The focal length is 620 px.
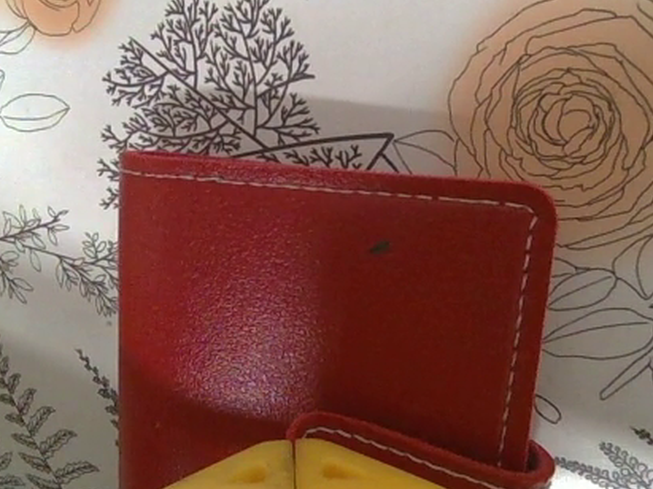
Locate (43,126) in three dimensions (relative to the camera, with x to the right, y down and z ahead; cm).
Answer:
(-6.3, -2.6, 13.3)

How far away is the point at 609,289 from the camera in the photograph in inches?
3.88

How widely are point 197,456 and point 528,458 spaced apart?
0.182 feet

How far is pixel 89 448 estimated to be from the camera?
14.4 centimetres

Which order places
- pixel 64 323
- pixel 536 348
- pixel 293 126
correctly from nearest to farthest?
pixel 536 348
pixel 293 126
pixel 64 323

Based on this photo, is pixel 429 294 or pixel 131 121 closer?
pixel 429 294

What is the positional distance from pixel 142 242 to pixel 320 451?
0.048 meters

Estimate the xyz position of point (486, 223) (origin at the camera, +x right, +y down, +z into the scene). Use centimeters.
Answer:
(2.2, -0.3, 8.8)

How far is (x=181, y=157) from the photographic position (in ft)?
0.338

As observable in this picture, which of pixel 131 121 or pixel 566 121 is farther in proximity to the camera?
pixel 131 121

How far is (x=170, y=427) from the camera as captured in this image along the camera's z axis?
11.1 cm

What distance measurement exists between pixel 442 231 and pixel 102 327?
0.084 metres

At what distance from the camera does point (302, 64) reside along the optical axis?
110mm

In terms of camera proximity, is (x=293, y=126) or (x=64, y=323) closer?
(x=293, y=126)

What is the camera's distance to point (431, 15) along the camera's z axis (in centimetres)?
10.1

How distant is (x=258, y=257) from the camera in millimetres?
99

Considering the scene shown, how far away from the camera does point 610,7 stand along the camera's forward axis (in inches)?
3.62

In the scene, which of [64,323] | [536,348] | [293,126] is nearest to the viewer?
[536,348]

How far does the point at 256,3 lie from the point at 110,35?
3.4 cm

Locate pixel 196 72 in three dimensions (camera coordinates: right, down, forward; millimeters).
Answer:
(-25, -33, 118)

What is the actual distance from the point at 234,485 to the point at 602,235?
0.066 meters

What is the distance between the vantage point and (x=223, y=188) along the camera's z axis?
99 mm

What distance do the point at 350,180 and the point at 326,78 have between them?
26 mm
